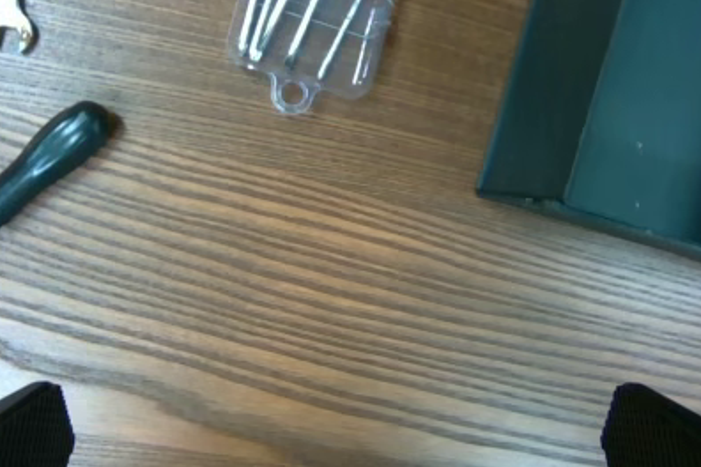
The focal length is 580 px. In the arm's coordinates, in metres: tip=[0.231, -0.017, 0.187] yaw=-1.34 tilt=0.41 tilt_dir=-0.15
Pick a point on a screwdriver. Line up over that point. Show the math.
Screwdriver: at (71, 137)
Where the gripper would land: (276, 243)
Error right in the image ≈ -0.093 m
Error up in the image ≈ 0.052 m
Image right, in the arm's axes = (cos(yaw), sin(yaw)) = (cos(-1.34), sin(-1.34)) = (0.229, -0.973)
Image up, in the arm's axes = (-sin(yaw), cos(yaw)) = (0.973, 0.229)
Move = error right × image right + error up × image up = -0.093 × (0.229, -0.973) + 0.052 × (0.973, 0.229) = (0.029, 0.102) m
Goal = tip + move = (0.231, -0.017) + (0.029, 0.102) = (0.260, 0.085) m
Length of the move = √(0.029² + 0.102²) = 0.106 m
Lined up to begin with (within 0.02 m)? 0.106 ≥ 0.02, so no
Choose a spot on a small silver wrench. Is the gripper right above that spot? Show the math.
Small silver wrench: at (6, 16)
Where the gripper would land: (276, 243)
Error right in the image ≈ -0.123 m
Error up in the image ≈ 0.106 m
Image right, in the arm's axes = (cos(yaw), sin(yaw)) = (cos(-1.34), sin(-1.34)) = (0.229, -0.973)
Image up, in the arm's axes = (-sin(yaw), cos(yaw)) = (0.973, 0.229)
Move = error right × image right + error up × image up = -0.123 × (0.229, -0.973) + 0.106 × (0.973, 0.229) = (0.075, 0.144) m
Goal = tip + move = (0.231, -0.017) + (0.075, 0.144) = (0.306, 0.127) m
Length of the move = √(0.075² + 0.144²) = 0.162 m
Lined up (within 0.02 m)? 0.162 ≥ 0.02, so no
